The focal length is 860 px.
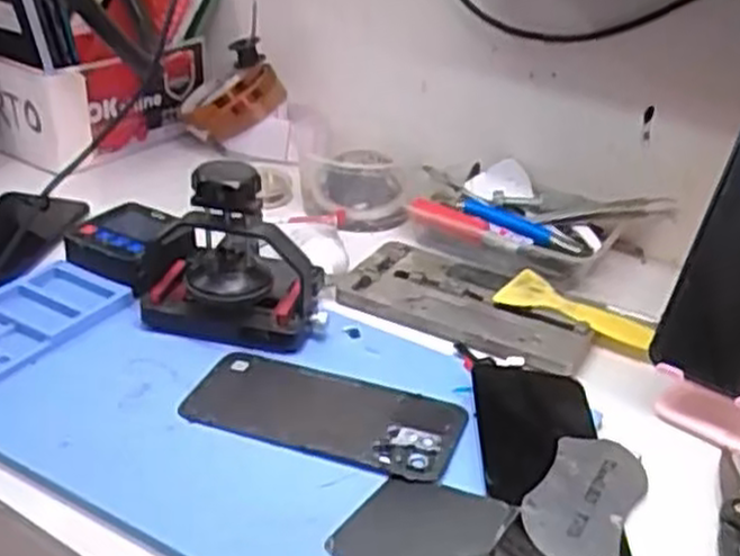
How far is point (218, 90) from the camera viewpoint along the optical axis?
855mm

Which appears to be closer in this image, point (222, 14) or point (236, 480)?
point (236, 480)

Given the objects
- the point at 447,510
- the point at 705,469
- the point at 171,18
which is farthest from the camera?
the point at 171,18

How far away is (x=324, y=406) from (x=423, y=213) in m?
0.233

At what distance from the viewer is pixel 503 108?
725 mm

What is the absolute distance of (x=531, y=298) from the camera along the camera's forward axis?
0.609m

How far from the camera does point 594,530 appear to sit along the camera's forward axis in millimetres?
432

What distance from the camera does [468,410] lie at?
0.507m

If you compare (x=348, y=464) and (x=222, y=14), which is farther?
(x=222, y=14)

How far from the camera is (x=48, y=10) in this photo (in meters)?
0.736

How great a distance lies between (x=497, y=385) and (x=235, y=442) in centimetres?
16.0

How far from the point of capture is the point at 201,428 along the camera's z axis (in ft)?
1.590

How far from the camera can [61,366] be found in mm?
530

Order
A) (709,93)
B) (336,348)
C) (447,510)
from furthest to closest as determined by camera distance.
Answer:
(709,93)
(336,348)
(447,510)

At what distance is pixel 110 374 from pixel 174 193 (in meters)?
0.339

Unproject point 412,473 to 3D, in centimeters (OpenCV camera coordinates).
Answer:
(2.3, 10.4, 45.8)

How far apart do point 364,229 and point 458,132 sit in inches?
4.82

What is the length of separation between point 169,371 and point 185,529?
132 millimetres

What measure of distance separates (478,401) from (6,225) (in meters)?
0.523

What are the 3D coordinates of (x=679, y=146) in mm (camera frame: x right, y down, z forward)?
(242, -102, 671)

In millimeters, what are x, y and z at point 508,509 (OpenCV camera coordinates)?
(70, 116, 428)

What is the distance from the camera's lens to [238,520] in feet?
1.387
